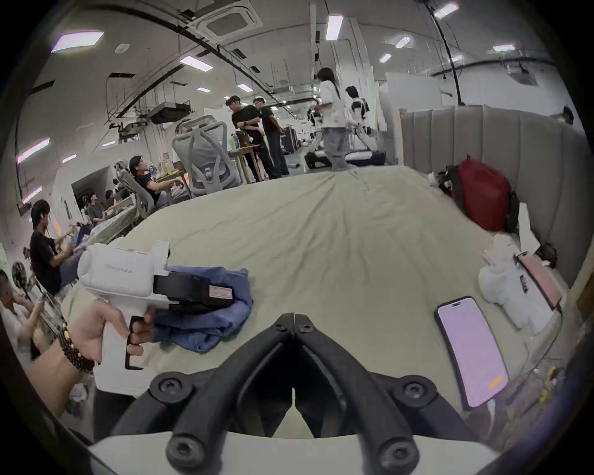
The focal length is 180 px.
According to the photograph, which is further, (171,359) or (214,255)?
(214,255)

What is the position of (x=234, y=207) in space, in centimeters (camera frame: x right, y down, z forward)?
(-27.6, -13.5, 73.5)

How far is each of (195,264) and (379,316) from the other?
1.374ft

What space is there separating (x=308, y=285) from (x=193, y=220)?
2.198 feet

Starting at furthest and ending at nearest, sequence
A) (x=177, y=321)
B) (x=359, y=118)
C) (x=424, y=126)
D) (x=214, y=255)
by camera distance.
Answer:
(x=359, y=118) > (x=424, y=126) > (x=214, y=255) > (x=177, y=321)

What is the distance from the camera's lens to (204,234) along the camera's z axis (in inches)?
21.56

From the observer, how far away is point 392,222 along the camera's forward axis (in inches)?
15.82

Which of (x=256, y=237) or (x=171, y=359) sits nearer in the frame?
(x=171, y=359)

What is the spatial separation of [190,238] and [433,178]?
964 mm

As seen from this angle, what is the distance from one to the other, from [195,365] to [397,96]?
136.88 inches

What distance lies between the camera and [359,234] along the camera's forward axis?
1.263 feet

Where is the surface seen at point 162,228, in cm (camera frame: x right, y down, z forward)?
(-69.4, -4.8, 74.0)

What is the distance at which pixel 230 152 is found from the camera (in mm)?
1518

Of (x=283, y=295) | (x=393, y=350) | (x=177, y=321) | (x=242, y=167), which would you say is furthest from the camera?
(x=242, y=167)

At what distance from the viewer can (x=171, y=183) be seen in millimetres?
1555

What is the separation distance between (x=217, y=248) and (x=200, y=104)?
7935 millimetres

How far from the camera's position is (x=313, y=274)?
0.308 metres

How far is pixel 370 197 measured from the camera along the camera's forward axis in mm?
563

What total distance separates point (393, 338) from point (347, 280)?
124mm

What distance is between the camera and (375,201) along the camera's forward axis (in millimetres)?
525

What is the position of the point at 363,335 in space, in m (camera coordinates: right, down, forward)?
(0.085, 0.126, 0.194)

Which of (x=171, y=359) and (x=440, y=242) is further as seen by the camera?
(x=440, y=242)

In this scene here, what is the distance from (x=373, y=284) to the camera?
260 mm
